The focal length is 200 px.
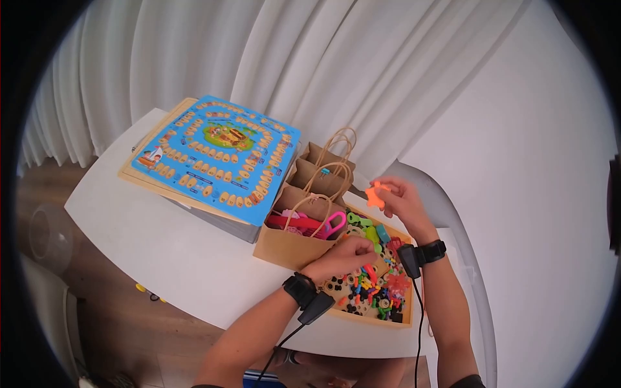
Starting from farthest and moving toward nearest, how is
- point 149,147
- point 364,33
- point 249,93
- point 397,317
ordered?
point 249,93
point 364,33
point 397,317
point 149,147

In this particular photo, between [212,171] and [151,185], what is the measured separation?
11.8 centimetres

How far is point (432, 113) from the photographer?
2.644 feet

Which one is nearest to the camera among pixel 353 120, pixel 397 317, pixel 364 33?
pixel 397 317

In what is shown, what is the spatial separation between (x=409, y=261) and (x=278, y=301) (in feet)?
0.818

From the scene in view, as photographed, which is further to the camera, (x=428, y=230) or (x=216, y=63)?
(x=216, y=63)

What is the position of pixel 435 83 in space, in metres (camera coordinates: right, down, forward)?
(0.532, -0.555, 0.668)

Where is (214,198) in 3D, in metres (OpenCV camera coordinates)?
(-0.164, -0.010, 0.282)

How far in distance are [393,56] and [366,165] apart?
655mm

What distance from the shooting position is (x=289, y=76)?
622 millimetres

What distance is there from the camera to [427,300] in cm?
32.3

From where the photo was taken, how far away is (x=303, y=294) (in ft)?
1.018

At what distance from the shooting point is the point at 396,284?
18.40 inches

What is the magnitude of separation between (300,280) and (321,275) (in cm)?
3.9

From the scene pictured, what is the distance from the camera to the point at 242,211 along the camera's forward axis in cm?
29.6

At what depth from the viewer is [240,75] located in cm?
56.2

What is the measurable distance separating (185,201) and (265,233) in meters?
0.141

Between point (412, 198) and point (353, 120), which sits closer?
point (412, 198)

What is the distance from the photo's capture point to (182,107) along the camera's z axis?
352 millimetres

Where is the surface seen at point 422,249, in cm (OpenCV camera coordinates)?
(19.4, 8.2, 32.8)

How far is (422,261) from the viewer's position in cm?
33.5

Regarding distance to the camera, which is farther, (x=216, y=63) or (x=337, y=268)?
(x=216, y=63)

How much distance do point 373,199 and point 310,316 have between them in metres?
0.259
